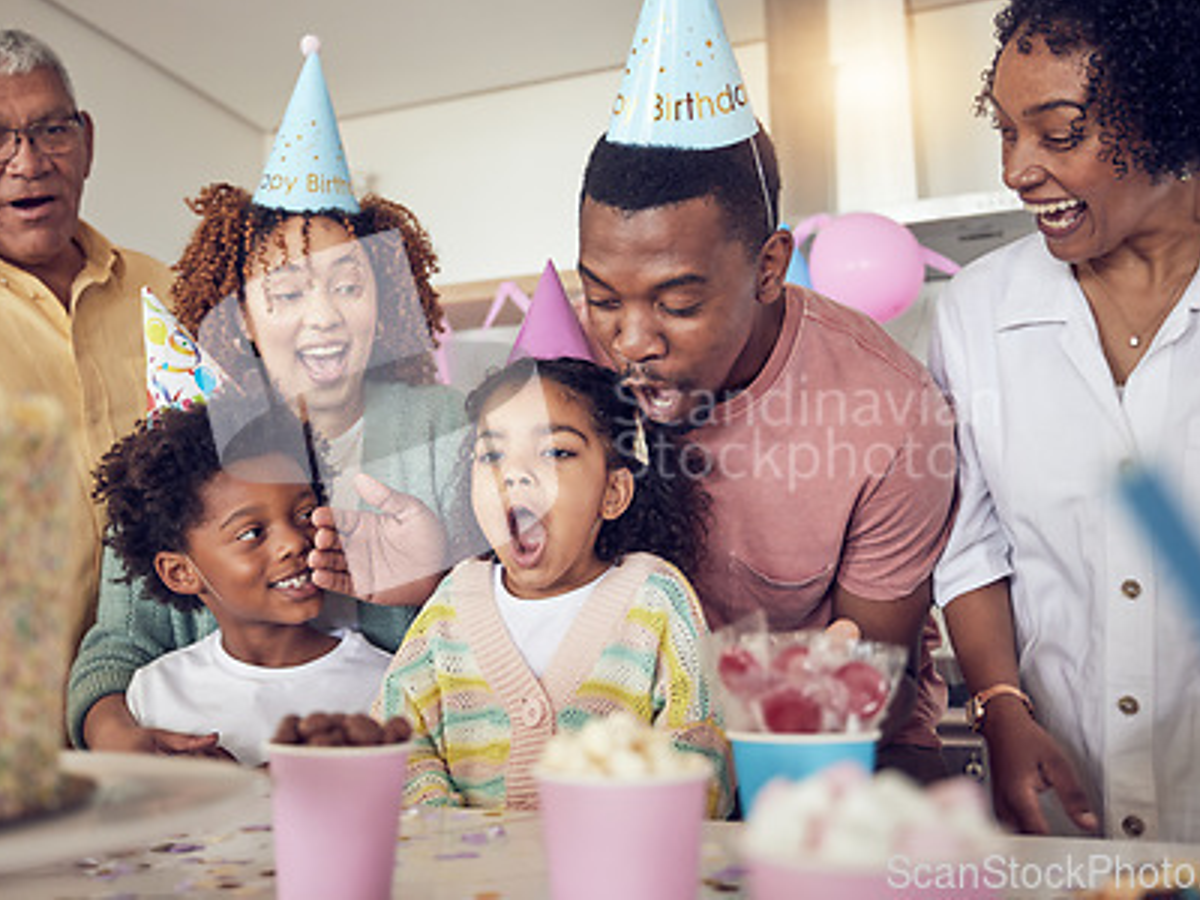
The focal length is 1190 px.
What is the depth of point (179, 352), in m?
1.37
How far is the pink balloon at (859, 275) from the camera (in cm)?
199.5
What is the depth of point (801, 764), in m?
0.65
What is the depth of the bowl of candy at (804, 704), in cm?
67.2
